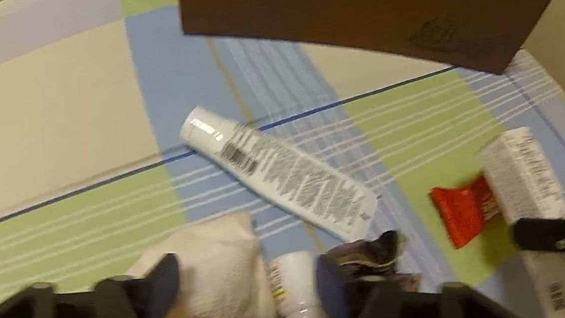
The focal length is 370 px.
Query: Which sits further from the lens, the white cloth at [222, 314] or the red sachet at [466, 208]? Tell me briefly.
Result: The farther one is the red sachet.
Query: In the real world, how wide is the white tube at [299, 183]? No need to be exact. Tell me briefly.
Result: Maybe 41 mm.
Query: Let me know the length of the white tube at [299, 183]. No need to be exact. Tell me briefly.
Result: 139 mm.
